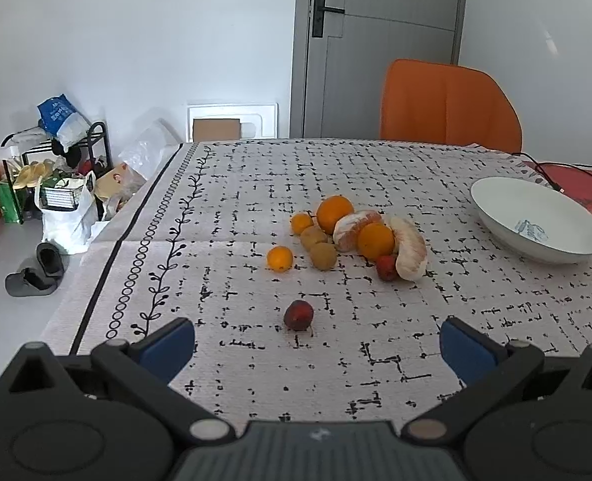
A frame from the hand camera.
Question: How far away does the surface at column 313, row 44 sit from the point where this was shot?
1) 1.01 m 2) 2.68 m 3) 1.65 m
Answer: 3

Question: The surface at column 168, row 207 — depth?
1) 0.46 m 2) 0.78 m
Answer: 1

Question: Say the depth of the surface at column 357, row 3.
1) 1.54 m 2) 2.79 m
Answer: 1

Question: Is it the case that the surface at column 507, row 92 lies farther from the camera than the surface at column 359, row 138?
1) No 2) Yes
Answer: 1

